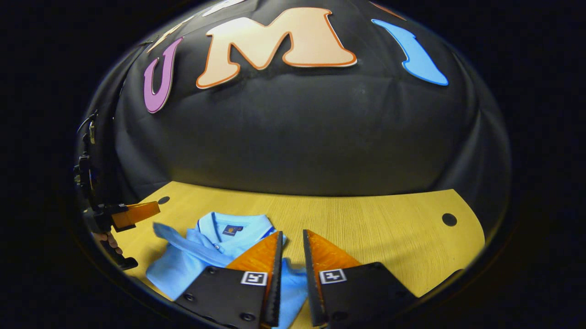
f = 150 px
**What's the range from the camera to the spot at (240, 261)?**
The spot at (240, 261) is at a depth of 8.0 cm.

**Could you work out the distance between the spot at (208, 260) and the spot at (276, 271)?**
The spot at (208, 260) and the spot at (276, 271) sit about 18.0 cm from each other.

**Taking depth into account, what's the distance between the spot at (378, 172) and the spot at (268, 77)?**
In the real scene, the spot at (378, 172) and the spot at (268, 77) are separated by 33.3 cm, point to point.

